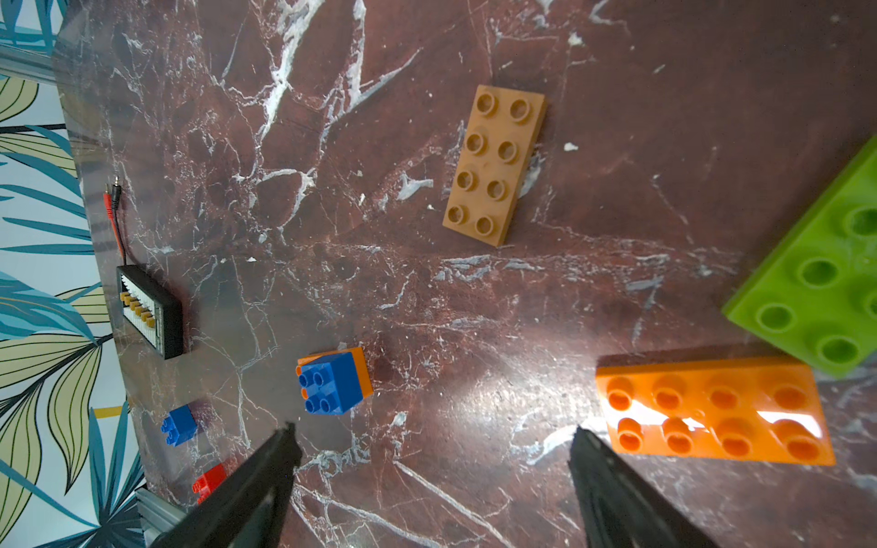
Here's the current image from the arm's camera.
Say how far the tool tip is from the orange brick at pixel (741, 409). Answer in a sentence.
The orange brick at pixel (741, 409) is located 4.4 inches from the end effector's fingertips.
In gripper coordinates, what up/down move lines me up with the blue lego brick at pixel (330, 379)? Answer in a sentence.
For the arm to point straight at the blue lego brick at pixel (330, 379), its up/down shift in the tool frame is 2.3 inches down.
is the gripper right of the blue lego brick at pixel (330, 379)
yep
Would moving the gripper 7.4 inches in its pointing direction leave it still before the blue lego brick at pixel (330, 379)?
nope
